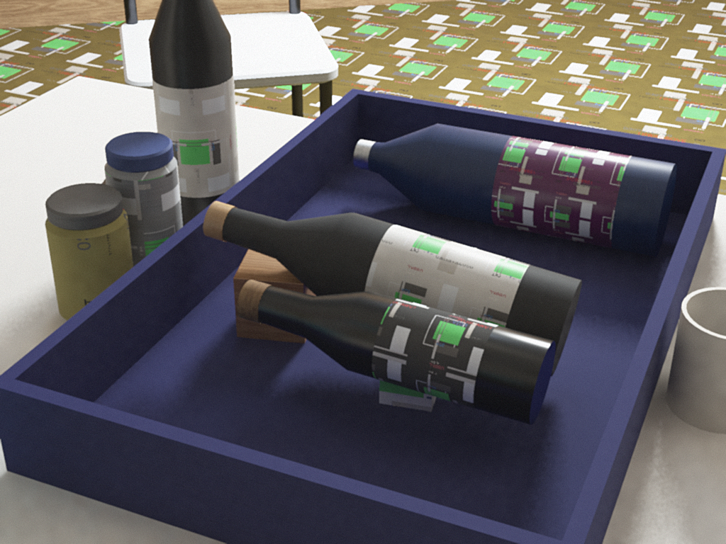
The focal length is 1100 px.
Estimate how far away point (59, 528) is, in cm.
72.1
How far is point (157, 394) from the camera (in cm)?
84.3
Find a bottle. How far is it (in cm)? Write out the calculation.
Pixel: (406, 268)
Edges: (208, 209), (569, 329)
Size in the image = sqrt((569 - 208)^2 + (329 - 209)^2) = 380 px
True size ≈ 30.3 cm
Distance from the camera = focal length * true size / size in the image = 1100 * 30.3 / 380 = 87.7 cm
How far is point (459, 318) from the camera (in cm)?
76.5
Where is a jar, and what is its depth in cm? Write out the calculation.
Pixel: (86, 243)
Edges: (49, 255), (130, 242)
Size in the image = sqrt((130 - 49)^2 + (255 - 242)^2) = 82 px
True size ≈ 6.5 cm
Distance from the camera = focal length * true size / size in the image = 1100 * 6.5 / 82 = 87.2 cm
